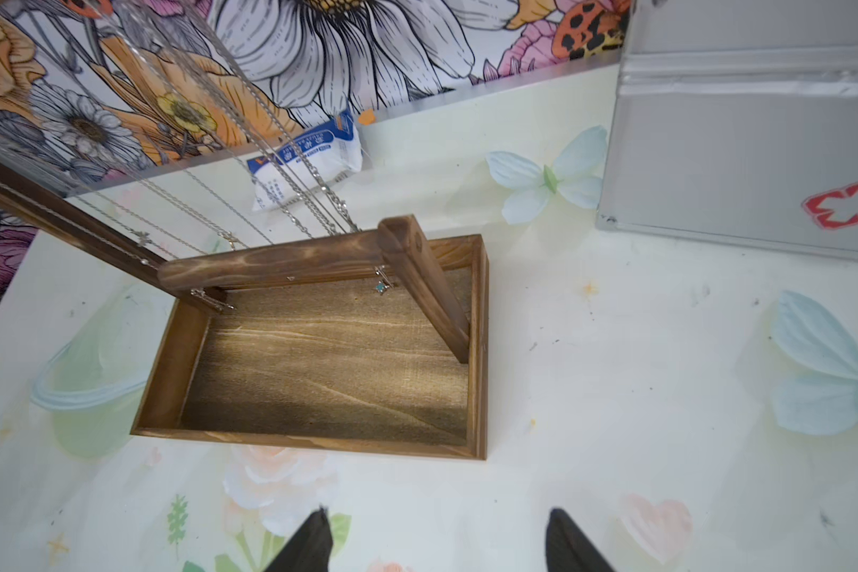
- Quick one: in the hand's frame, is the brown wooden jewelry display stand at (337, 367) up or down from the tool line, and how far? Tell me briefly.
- The gripper should go 8.5 centimetres down.
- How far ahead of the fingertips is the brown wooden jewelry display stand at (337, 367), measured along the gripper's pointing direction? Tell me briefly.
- 19.8 centimetres more.
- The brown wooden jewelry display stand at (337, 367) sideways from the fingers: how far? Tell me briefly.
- Probably 8.8 centimetres to the left.
